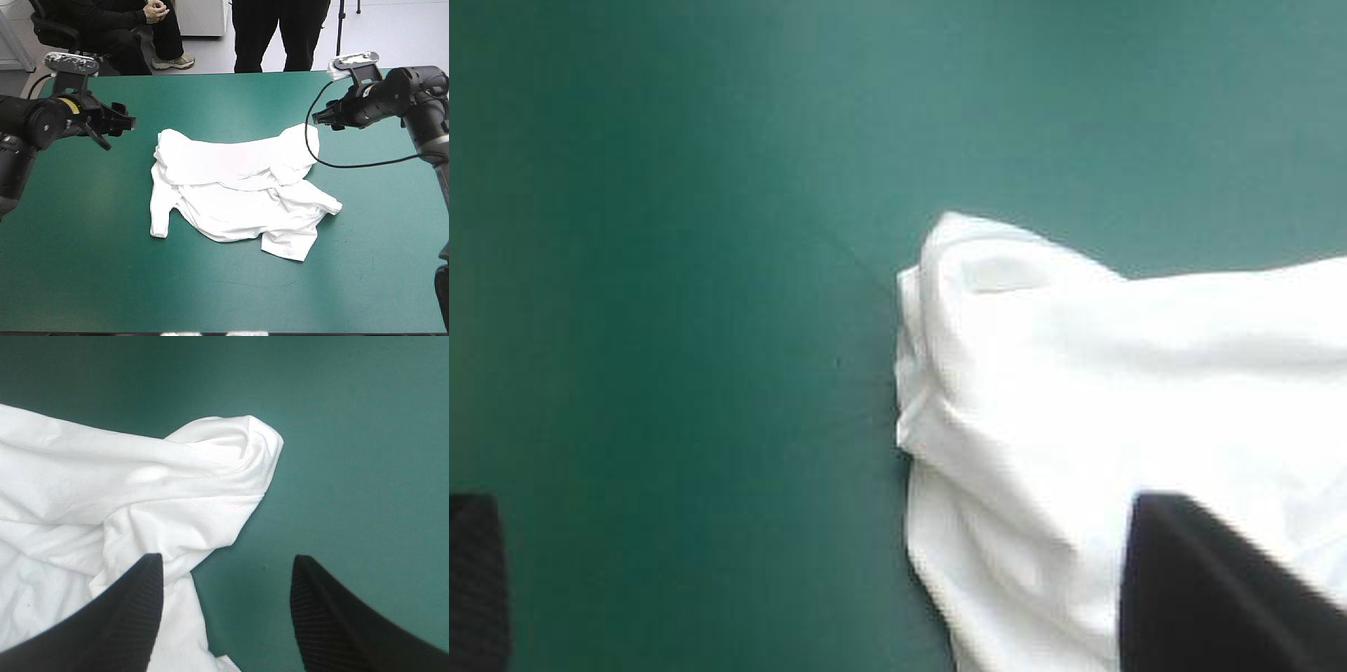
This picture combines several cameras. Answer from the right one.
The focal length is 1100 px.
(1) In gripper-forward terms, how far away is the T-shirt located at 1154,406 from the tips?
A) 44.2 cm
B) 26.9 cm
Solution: B
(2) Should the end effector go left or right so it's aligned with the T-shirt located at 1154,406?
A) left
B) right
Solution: B
